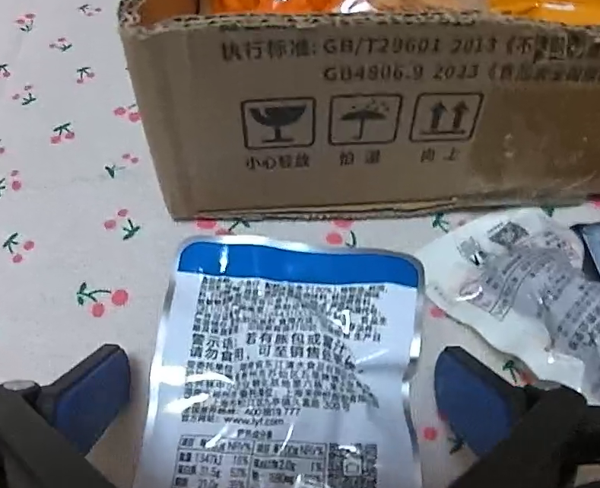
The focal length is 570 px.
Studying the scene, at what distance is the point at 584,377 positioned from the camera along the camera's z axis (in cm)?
14.3

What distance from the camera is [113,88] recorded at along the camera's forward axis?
0.23 metres

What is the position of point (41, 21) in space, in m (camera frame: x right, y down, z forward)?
(-0.136, -0.116, 0.260)

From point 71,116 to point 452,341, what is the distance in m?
0.17

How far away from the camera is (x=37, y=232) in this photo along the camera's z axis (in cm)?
18.3

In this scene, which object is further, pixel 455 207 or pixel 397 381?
pixel 455 207

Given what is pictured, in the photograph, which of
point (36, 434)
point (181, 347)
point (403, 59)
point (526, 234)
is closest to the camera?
point (36, 434)

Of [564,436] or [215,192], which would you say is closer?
[564,436]

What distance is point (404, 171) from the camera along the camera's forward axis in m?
0.17

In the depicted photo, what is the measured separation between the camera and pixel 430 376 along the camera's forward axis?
0.16 meters

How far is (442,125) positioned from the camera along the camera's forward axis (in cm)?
15.8

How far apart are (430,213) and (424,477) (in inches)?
3.55

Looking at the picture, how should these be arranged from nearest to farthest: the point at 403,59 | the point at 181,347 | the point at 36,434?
the point at 36,434 → the point at 403,59 → the point at 181,347

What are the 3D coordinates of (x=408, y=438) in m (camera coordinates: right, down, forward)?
(0.030, 0.053, 0.146)

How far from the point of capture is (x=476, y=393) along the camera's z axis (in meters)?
0.12

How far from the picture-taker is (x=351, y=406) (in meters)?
0.15

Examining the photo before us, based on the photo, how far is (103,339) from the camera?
0.16m

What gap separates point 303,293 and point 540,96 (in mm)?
91

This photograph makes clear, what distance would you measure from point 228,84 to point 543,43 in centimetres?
8.5

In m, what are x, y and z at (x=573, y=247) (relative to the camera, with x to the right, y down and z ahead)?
(0.091, 0.002, 0.173)

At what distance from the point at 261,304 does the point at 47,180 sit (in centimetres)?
9.8

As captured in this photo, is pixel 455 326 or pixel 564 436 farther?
pixel 455 326

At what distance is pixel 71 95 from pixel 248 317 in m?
0.13
